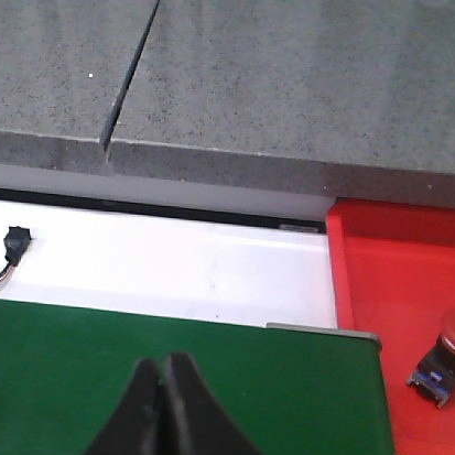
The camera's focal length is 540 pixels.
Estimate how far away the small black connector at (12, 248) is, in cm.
52.5
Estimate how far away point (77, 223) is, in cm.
54.8
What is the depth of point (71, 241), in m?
0.529
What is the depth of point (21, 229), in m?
0.520
